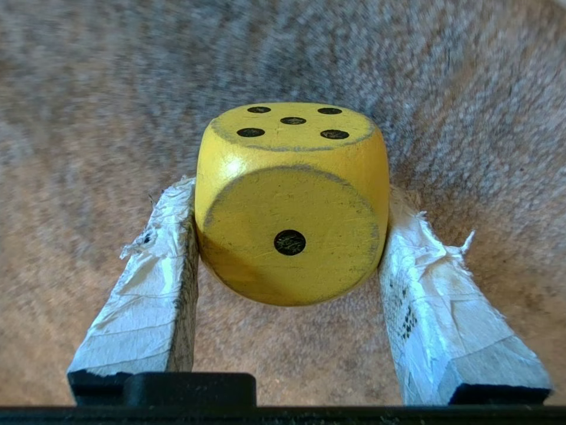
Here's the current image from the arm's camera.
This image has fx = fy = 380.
**From where this photo was taken, how far away is the spot at pixel [137, 100]?**
153mm

**The yellow die at [293, 203] is how far from the camera?**
112mm

**At what distance from the camera does the spot at pixel [270, 164] appear?**
106mm

